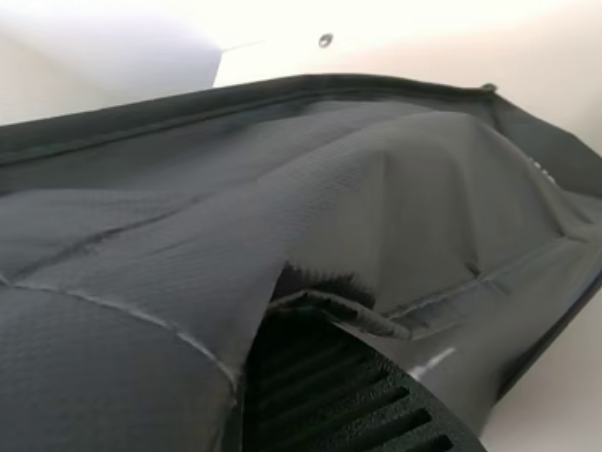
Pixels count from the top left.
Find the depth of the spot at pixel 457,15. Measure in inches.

22.8 inches

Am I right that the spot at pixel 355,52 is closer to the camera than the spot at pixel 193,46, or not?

Yes

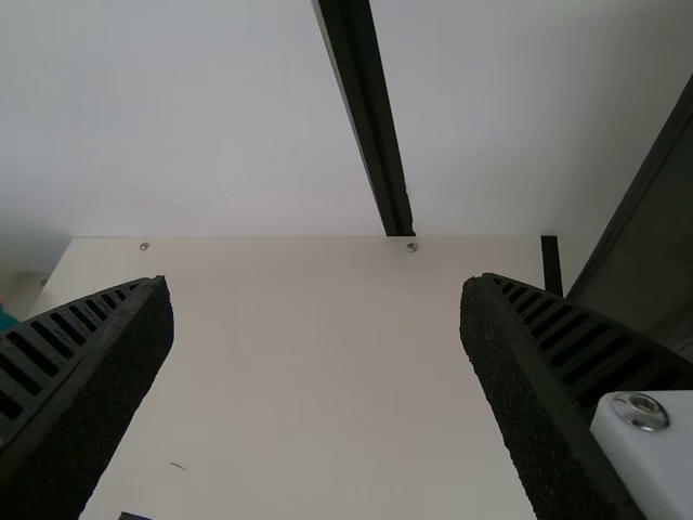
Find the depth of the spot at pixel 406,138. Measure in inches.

16.8 inches

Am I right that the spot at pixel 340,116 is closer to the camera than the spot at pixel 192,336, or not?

Yes

